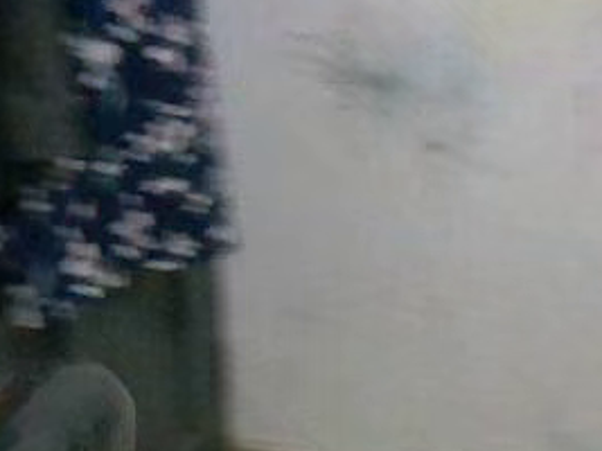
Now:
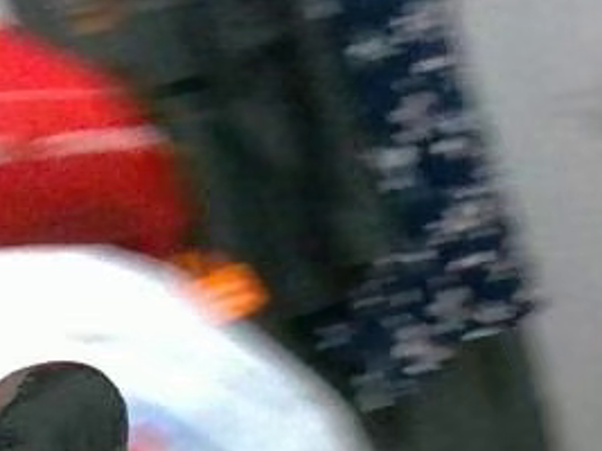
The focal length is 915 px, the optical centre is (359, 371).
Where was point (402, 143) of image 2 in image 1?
[111, 37]
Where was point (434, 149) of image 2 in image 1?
[144, 54]
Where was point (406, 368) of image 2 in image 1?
[71, 287]
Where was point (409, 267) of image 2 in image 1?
[93, 176]
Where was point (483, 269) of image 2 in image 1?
[177, 196]
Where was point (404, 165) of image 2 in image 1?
[108, 63]
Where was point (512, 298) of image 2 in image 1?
[203, 234]
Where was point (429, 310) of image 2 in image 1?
[111, 227]
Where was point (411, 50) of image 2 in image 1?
out of view
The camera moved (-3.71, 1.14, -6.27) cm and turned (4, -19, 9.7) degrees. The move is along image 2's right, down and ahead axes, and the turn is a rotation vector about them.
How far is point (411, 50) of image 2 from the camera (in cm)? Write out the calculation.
Match in image 1: out of view, so can't triangulate
Depth ~ 111.5 cm
